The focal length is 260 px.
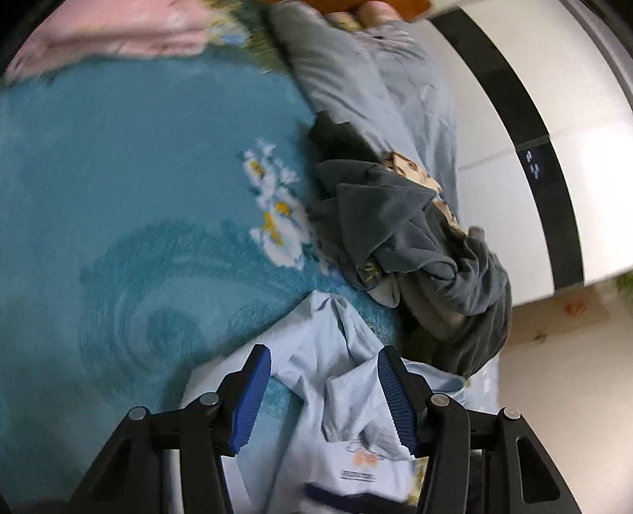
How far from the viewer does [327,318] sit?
30.6 centimetres

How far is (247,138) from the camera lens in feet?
1.050

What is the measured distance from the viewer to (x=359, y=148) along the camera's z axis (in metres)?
0.356

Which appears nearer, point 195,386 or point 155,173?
point 195,386

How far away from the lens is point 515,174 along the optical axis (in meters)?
1.197

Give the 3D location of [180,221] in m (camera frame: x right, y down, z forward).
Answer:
(-0.129, -0.036, 0.217)

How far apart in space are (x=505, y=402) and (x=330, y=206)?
9.201ft

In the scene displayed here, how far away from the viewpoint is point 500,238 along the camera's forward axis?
1.394 meters

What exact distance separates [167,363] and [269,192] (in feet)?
0.765

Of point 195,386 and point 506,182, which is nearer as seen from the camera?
point 195,386

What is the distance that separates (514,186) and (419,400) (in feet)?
5.785

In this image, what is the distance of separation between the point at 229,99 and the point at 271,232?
0.225 meters

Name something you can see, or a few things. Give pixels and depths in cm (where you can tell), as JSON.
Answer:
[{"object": "light blue shirt", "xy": [351, 410], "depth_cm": 26.4}, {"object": "teal blanket", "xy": [131, 190], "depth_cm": 18.5}, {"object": "pink garment", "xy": [110, 32]}, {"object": "dark grey garment", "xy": [421, 248], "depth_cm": 30.2}, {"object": "grey-blue garment", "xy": [380, 82], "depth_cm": 49.2}]

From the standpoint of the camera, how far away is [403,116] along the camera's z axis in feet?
2.473

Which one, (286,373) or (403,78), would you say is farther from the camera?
(403,78)

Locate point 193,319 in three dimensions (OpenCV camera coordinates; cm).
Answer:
(-10.6, 5.2, 19.7)

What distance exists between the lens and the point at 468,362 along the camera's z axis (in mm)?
342

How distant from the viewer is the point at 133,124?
0.197 m
